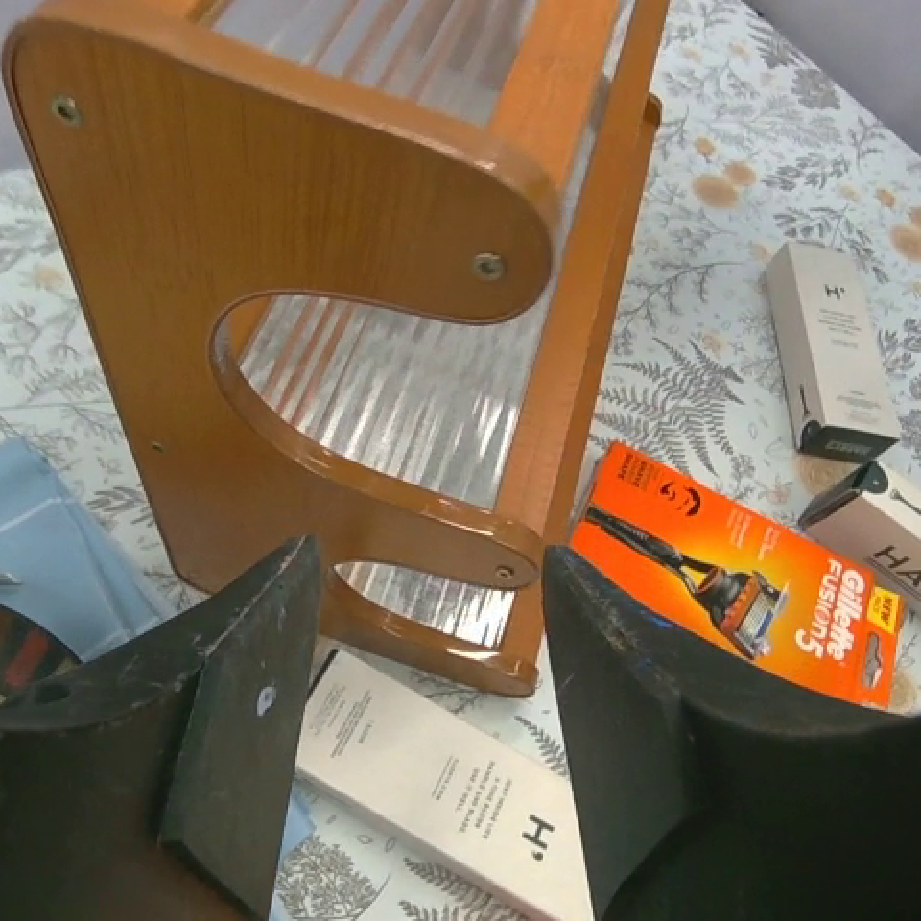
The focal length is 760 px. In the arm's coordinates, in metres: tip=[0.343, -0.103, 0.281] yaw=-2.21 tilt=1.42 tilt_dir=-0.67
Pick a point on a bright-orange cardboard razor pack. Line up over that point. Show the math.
Bright-orange cardboard razor pack: pixel (789, 605)
Where the gripper would land: (346, 754)
Offset right in the image ≈ 0.248 m
Offset up in the image ≈ 0.091 m
Image right, in the arm's axes = (cos(yaw), sin(yaw)) = (cos(-2.21), sin(-2.21)) = (-0.597, -0.803)
Image up, in the arm's axes = (-sin(yaw), cos(yaw)) = (0.803, -0.597)
Move = offset right × image right + offset up × image up = 0.248 × (-0.597, -0.803) + 0.091 × (0.803, -0.597) = (-0.075, -0.253) m
Goal = tip + move = (0.343, -0.103) + (-0.075, -0.253) = (0.268, -0.356) m
Length of the move = √((-0.075)² + (-0.253)²) = 0.264 m
Lined up to begin with (within 0.02 m)? 0.264 ≥ 0.02, so no
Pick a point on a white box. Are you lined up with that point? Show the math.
White box: pixel (841, 407)
Where the gripper would land: (346, 754)
Offset right in the image ≈ 0.307 m
Offset up in the image ≈ 0.223 m
Image right, in the arm's axes = (cos(yaw), sin(yaw)) = (cos(-2.21), sin(-2.21)) = (-0.597, -0.803)
Image up, in the arm's axes = (-sin(yaw), cos(yaw)) = (0.803, -0.597)
Move = offset right × image right + offset up × image up = 0.307 × (-0.597, -0.803) + 0.223 × (0.803, -0.597) = (-0.004, -0.380) m
Goal = tip + move = (0.343, -0.103) + (-0.004, -0.380) = (0.339, -0.483) m
Length of the move = √((-0.004)² + (-0.380)²) = 0.380 m
Lined up (within 0.02 m)? 0.380 ≥ 0.02, so no
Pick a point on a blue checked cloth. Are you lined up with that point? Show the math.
Blue checked cloth: pixel (0, 513)
Where the gripper would land: (346, 754)
Offset right in the image ≈ -0.183 m
Offset up in the image ≈ 0.113 m
Image right, in the arm's axes = (cos(yaw), sin(yaw)) = (cos(-2.21), sin(-2.21)) = (-0.597, -0.803)
Image up, in the arm's axes = (-sin(yaw), cos(yaw)) = (0.803, -0.597)
Move = offset right × image right + offset up × image up = -0.183 × (-0.597, -0.803) + 0.113 × (0.803, -0.597) = (0.200, 0.079) m
Goal = tip + move = (0.343, -0.103) + (0.200, 0.079) = (0.543, -0.024) m
Length of the move = √(0.200² + 0.079²) = 0.215 m
Lined up (within 0.02 m)? 0.215 ≥ 0.02, so no
